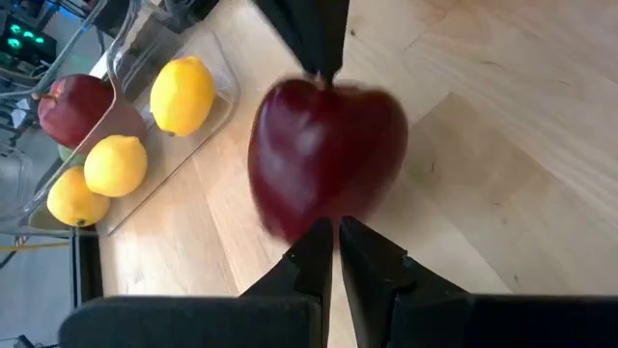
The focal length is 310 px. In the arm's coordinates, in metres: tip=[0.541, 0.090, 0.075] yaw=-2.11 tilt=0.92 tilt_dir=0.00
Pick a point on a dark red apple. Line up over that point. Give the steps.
Dark red apple: pixel (329, 141)
Spot straight below the gripper: (408, 258)
Gap right in the image ≈ 0.000 m
Gap up in the image ≈ 0.033 m
Image right, in the arm's axes = (cos(yaw), sin(yaw)) = (cos(-2.11), sin(-2.11)) = (-0.513, -0.858)
Image up, in the arm's axes = (-sin(yaw), cos(yaw)) = (0.858, -0.513)
Move = gap right × image right + gap up × image up = 0.000 × (-0.513, -0.858) + 0.033 × (0.858, -0.513) = (0.028, -0.017) m
Goal = tip + move = (0.541, 0.090) + (0.028, -0.017) = (0.569, 0.073) m
Length of the move = √(0.028² + (-0.017)²) = 0.033 m
Lined up before the move (within 0.02 m)? 0.033 ≥ 0.02, so no
